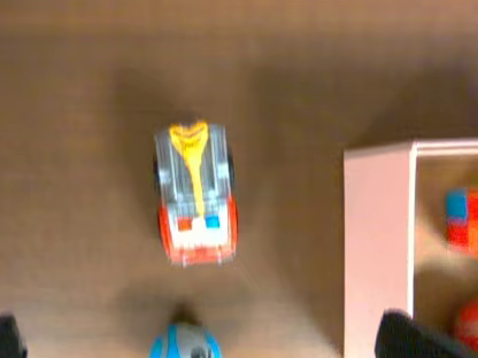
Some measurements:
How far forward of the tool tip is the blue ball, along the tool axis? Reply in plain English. Roughly 0.126 m.
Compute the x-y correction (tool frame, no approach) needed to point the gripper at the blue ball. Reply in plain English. Move the gripper 0.012 m to the left and 0.153 m down.
